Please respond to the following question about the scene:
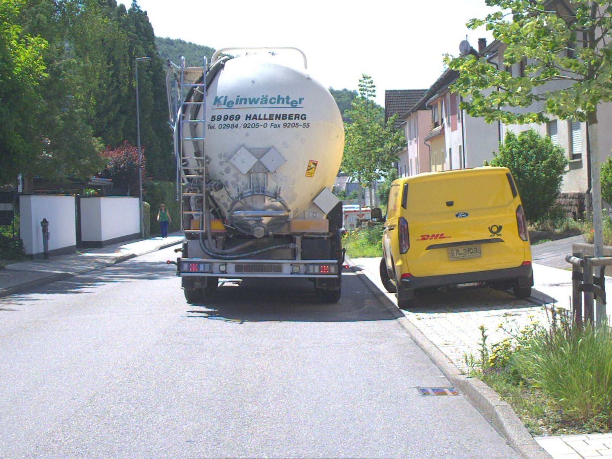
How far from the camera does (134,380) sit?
11602 mm

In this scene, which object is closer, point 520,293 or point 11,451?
point 11,451

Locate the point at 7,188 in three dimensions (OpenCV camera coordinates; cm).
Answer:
(-677, -92, 2964)

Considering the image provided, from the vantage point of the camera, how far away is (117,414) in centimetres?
972

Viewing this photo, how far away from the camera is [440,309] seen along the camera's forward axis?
18.9 metres

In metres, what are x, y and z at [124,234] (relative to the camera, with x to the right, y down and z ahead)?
(-7.07, 0.20, 51.09)

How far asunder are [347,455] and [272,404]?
6.93 feet

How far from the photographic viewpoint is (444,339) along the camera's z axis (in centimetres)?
1495

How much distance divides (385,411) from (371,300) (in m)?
11.5

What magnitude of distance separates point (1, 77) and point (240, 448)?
55.6 ft

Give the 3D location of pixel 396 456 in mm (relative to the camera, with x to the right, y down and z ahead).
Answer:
(555, 1374, 8019)

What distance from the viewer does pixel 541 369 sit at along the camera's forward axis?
1004 cm

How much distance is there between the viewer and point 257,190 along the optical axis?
722 inches

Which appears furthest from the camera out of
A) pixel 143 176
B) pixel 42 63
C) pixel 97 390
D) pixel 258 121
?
pixel 143 176

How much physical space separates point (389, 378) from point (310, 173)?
7054 millimetres

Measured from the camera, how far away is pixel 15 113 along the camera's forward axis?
26.1 meters

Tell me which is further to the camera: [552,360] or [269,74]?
[269,74]

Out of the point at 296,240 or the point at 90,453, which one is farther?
the point at 296,240

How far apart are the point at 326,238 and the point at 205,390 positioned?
26.5 feet

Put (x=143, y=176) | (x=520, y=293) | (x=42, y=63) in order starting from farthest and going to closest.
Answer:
(x=143, y=176), (x=42, y=63), (x=520, y=293)

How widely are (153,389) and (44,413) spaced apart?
1.56m

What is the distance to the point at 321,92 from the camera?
1858 centimetres

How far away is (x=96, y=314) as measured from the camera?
61.5 feet
